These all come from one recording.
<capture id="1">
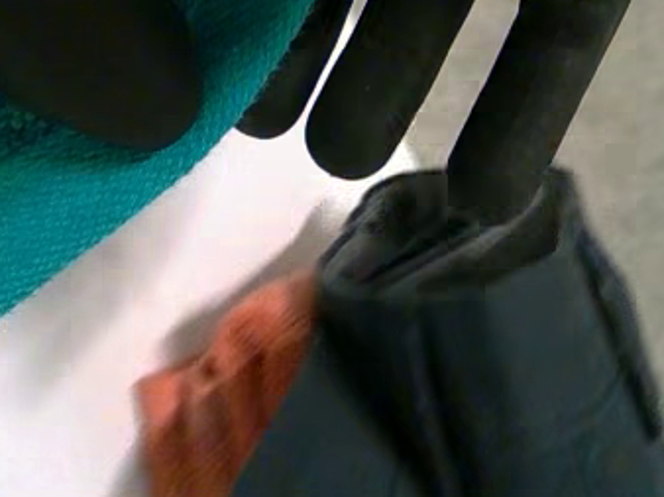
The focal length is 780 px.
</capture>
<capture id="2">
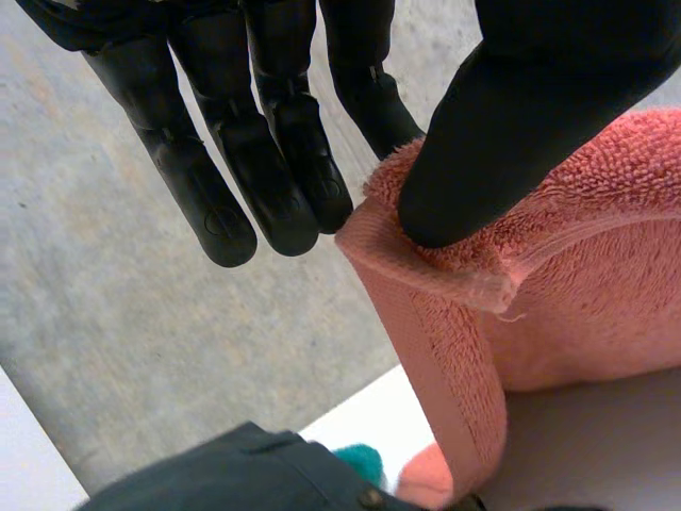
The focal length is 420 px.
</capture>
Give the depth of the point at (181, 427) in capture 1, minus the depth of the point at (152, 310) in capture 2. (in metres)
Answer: -0.355 metres.
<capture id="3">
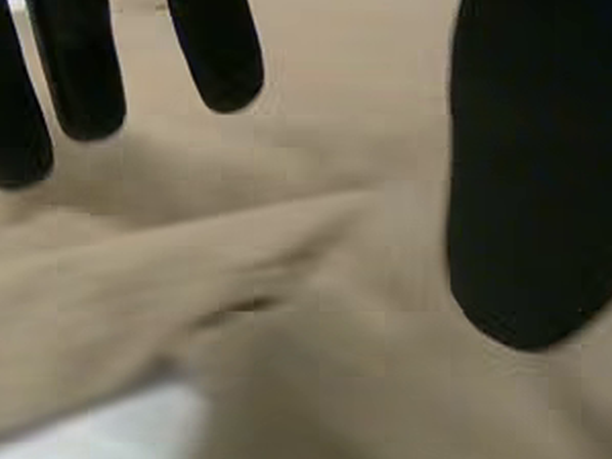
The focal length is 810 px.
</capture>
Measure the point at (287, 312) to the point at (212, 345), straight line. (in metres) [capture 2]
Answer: 0.116 metres.
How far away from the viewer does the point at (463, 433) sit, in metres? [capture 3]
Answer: 0.217 metres.
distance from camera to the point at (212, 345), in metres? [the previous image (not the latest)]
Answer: 0.595 metres.
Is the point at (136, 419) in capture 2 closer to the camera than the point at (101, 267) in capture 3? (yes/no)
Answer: No.
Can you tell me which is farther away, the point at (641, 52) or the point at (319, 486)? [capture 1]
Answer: The point at (641, 52).
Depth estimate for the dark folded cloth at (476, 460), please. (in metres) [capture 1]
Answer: 0.180 metres.
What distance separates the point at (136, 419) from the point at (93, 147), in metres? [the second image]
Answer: 0.381 metres.
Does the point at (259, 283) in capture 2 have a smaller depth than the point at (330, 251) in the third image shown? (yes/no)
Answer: No.
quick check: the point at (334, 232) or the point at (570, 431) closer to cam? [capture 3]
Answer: The point at (570, 431).
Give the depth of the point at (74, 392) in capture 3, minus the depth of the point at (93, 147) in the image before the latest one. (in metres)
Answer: -0.279 metres.
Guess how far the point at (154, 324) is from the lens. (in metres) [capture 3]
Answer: 0.284 metres.
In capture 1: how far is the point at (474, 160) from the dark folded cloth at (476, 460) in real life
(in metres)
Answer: 0.076 metres.
